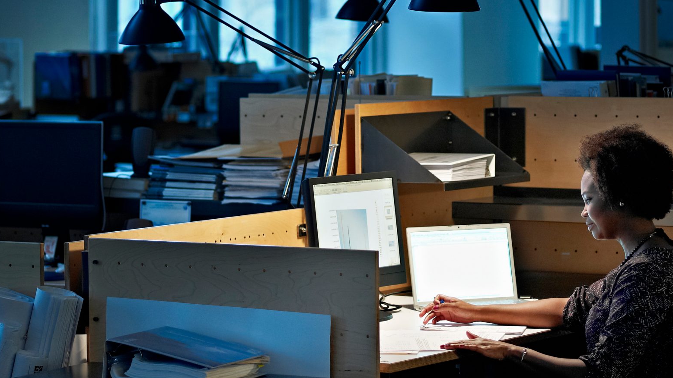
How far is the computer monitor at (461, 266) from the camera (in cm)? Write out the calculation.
Edge pixels: (409, 268), (514, 268)
True size: about 33.3 cm
Apparent size = 514 - 409 = 105 px
Focal length: about 1450 px
Depth = focal length * true size / apparent size = 1450 * 33.3 / 105 = 459.9 cm
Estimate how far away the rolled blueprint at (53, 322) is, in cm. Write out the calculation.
Edge pixels: (64, 289), (45, 367)
True size: about 19.3 cm
Apparent size = sqrt((64 - 45)^2 + (367 - 289)^2) = 80 px
Depth = focal length * true size / apparent size = 1450 * 19.3 / 80 = 349.8 cm
